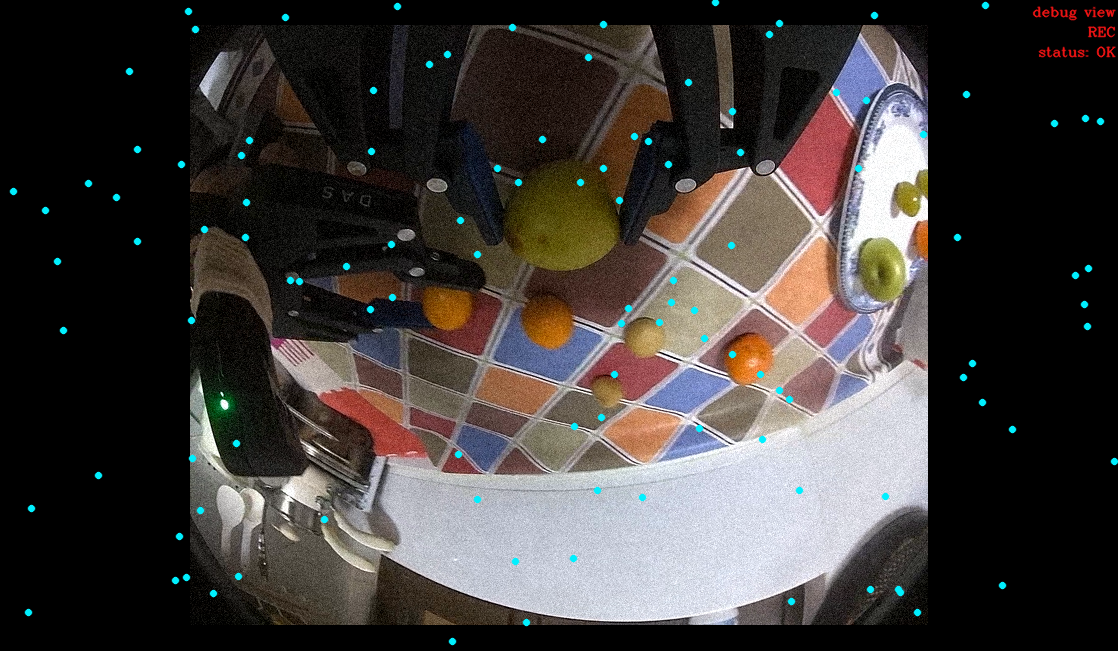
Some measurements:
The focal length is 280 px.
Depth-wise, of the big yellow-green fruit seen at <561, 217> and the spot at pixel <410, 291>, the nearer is the big yellow-green fruit seen at <561, 217>.
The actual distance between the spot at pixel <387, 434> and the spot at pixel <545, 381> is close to 38 cm.
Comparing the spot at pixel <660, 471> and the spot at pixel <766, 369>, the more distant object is the spot at pixel <660, 471>.
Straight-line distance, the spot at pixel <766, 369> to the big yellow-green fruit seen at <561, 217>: 19 cm.
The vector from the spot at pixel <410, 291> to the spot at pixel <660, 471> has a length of 32 cm.
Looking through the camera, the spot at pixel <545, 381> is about 25 cm away.
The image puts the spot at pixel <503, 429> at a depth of 33 cm.
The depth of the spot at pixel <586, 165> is 11 cm.
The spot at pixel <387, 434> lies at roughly 41 cm from the camera.
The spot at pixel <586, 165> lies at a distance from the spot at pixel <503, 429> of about 31 cm.
